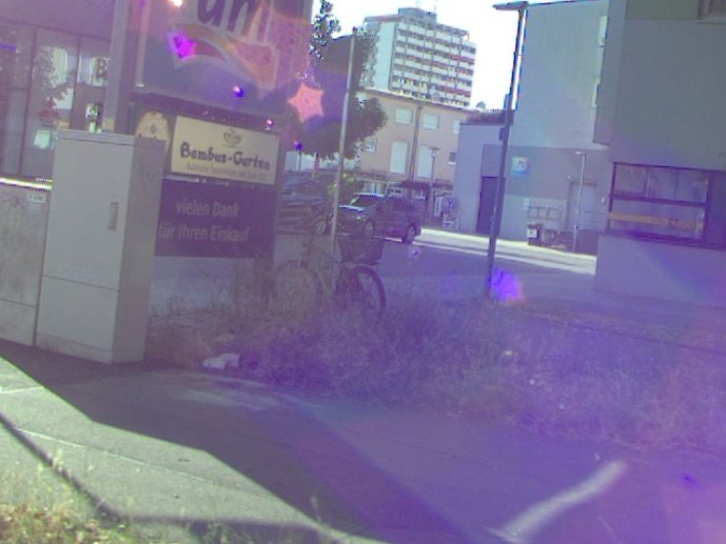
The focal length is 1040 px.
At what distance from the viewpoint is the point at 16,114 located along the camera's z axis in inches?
1384

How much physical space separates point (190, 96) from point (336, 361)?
2544 mm

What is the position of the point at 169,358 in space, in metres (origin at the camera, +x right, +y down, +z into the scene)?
(-1.41, 0.60, 7.56)

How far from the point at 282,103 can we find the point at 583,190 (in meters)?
42.7

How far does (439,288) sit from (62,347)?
11.3 meters

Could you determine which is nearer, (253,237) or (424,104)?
(253,237)

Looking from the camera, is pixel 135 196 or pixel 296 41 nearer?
pixel 135 196

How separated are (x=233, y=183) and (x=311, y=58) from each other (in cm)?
2592

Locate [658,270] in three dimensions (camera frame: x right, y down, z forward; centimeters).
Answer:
(558, -3, 1979)

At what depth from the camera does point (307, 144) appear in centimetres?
3504

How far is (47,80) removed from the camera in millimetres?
35623

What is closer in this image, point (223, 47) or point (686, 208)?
point (223, 47)

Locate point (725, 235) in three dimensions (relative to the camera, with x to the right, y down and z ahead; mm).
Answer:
(6659, -670, 19164)

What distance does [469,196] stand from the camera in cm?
5634

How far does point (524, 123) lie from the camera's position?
176 ft

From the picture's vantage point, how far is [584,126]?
5044 centimetres

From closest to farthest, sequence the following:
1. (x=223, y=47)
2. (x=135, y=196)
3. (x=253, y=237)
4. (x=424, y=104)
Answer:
1. (x=135, y=196)
2. (x=223, y=47)
3. (x=253, y=237)
4. (x=424, y=104)

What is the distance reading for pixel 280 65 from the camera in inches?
371

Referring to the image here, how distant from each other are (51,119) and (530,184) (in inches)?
1019

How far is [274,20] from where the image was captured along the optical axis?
926 cm

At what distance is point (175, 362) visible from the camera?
749 cm

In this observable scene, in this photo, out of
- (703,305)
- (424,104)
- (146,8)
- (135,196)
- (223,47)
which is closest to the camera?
(135,196)

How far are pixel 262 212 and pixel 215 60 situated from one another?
1.48 m
